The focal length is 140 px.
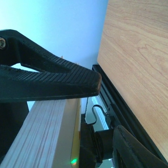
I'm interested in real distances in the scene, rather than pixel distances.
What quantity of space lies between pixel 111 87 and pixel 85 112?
30.0 cm

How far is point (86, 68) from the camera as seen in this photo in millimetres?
73

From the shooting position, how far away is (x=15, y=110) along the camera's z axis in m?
0.115

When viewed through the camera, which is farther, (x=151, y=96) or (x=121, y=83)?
(x=121, y=83)

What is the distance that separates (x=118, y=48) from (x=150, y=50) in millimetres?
112

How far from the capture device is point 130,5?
0.276 m

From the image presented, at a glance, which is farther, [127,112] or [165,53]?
[127,112]

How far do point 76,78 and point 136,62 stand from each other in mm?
234

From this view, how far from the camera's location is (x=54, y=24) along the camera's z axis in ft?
1.424

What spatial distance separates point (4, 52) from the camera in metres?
0.083

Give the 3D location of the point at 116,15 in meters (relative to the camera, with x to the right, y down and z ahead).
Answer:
(0.080, -0.169, 0.334)

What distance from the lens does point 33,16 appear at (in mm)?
409

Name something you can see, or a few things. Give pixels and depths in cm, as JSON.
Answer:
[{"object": "black frame rail", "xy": [126, 115], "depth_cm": 32.5}]

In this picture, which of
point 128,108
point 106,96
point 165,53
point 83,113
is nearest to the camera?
point 165,53

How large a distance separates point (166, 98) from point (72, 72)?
0.187m

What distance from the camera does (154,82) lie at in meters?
0.223

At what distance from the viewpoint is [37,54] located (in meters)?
0.082

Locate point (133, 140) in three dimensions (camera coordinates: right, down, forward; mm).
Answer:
(25, 28, 68)
